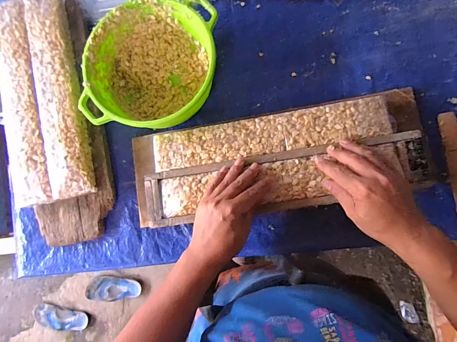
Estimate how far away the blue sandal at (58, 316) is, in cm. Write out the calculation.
Endpoints: (34, 311), (88, 325)
Real span: about 26.8 cm
Span in the image = sqrt((88 - 34)^2 + (325 - 311)^2) = 56 px
Focal length: about 280 px
Distance = focal length * real span / span in the image = 280 * 26.8 / 56 = 134.0 cm
